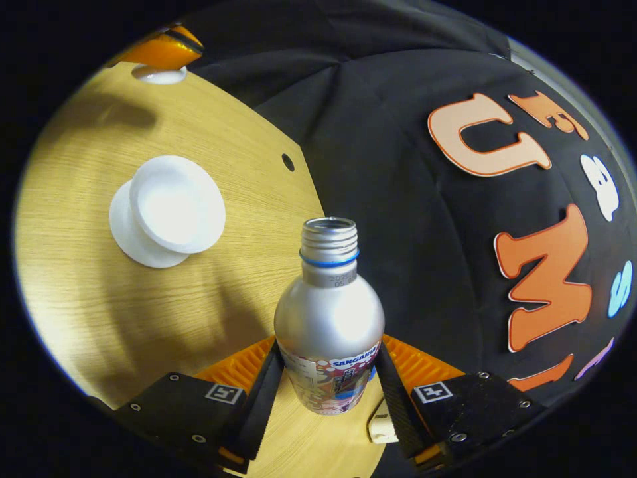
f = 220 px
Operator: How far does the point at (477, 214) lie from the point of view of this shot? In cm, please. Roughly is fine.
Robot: Maybe 38 centimeters.
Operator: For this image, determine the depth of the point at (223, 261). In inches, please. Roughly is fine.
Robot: Its depth is about 10 inches.
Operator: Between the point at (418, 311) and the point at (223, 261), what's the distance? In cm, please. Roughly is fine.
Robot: Around 44 centimeters.
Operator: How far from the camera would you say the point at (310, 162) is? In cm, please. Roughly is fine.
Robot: That's 62 centimeters.
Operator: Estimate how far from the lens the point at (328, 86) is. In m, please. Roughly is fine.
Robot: Around 0.56 meters.
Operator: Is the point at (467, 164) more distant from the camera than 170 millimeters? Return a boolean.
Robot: True
